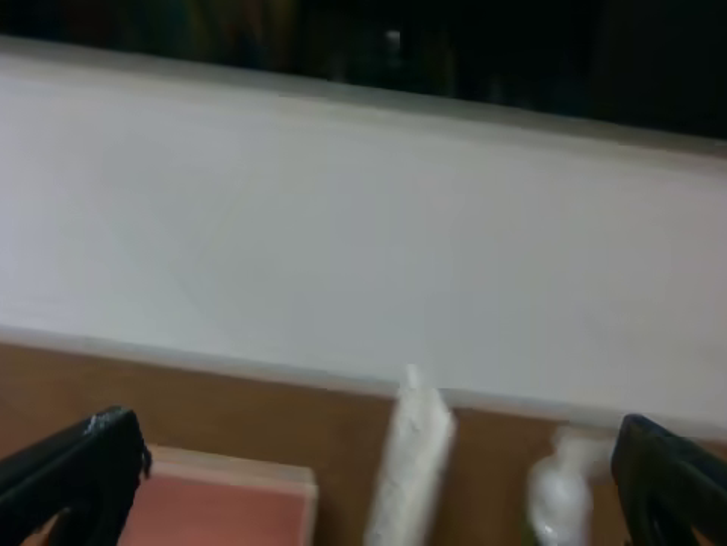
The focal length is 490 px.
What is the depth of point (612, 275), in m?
0.601
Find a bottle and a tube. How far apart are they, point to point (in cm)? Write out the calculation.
Bottle: at (567, 486), depth ≈ 38.5 cm
Tube: at (408, 454), depth ≈ 37.8 cm
Offset in the image plane ≈ 12.9 cm
Depth offset = 38.5 - 37.8 = 0.7 cm
Straight-line distance = √(offset in the image plane² + depth offset²) = √(12.9² + 0.7²) = 12.9 cm
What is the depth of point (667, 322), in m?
0.627
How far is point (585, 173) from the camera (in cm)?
55.0
